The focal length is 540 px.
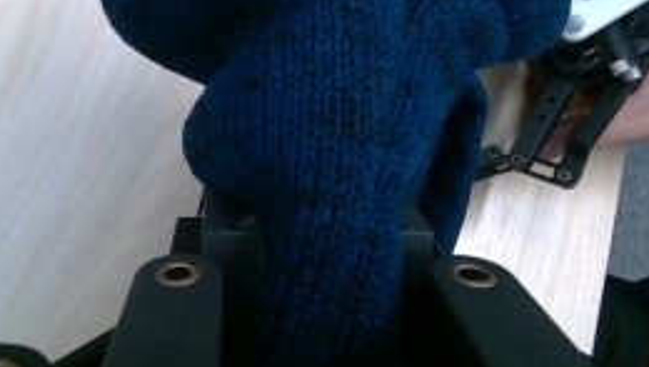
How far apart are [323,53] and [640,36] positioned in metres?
0.23

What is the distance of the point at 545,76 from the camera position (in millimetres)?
286

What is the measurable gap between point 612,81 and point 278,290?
9.70 inches

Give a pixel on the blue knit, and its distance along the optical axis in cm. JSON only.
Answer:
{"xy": [340, 106], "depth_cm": 7.9}

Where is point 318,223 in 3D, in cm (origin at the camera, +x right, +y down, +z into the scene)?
(-0.1, 0.6, 7.7)

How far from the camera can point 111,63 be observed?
28.0cm

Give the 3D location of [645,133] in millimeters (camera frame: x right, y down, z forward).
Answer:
(162, -26, 302)

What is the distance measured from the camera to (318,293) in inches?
3.00

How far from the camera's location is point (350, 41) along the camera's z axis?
8.1 cm

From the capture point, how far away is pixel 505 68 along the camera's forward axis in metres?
0.34

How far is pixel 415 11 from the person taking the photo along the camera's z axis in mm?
92

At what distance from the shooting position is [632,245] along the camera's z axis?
1.17m

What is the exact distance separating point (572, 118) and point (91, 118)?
9.65 inches

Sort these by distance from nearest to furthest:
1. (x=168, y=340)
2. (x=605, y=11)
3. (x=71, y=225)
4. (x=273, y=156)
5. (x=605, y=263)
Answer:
(x=168, y=340) → (x=273, y=156) → (x=605, y=11) → (x=71, y=225) → (x=605, y=263)

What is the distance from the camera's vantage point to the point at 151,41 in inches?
4.03

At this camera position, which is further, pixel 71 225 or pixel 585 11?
pixel 71 225

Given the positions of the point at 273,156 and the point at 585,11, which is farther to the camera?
the point at 585,11
